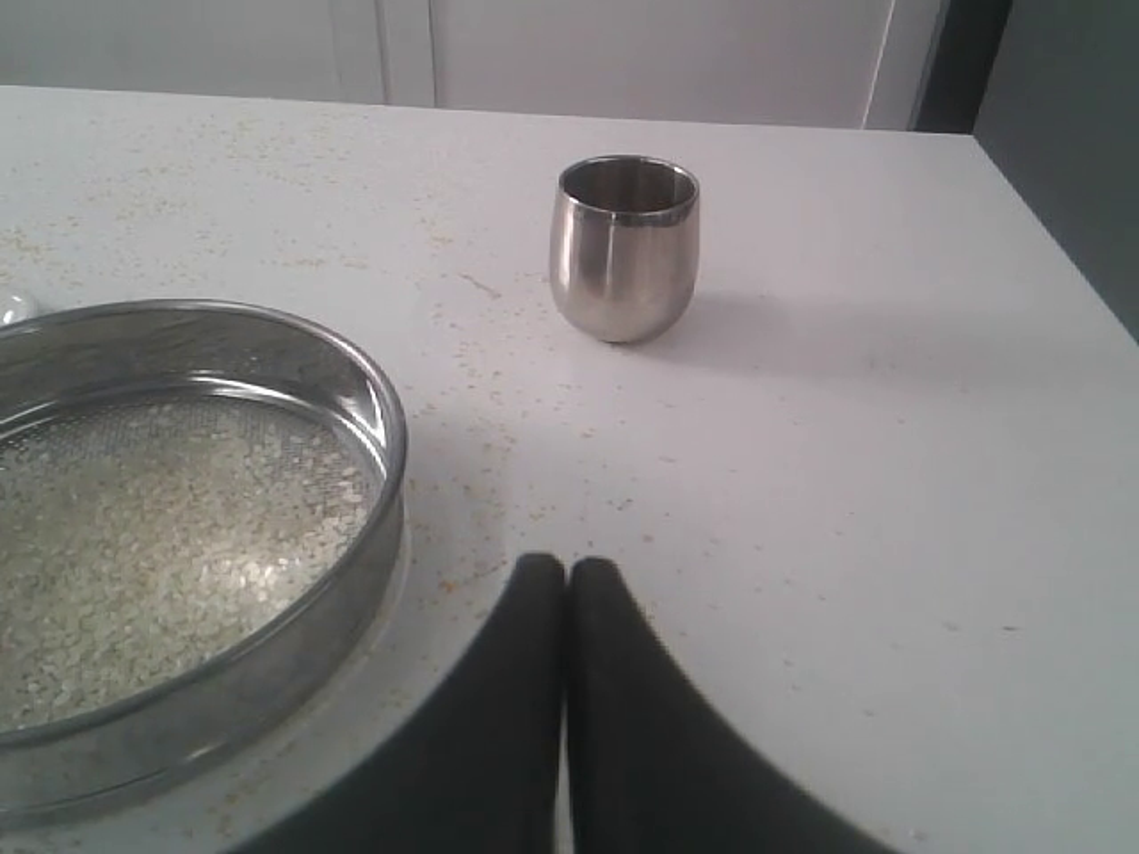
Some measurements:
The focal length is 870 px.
1. If the photo were rotated 360 degrees, which side would the sieve end up on, left or right?
Left.
2. Which way would you flick the sieve, right or left from the camera's view, to widen its gap to the cup?
Left.
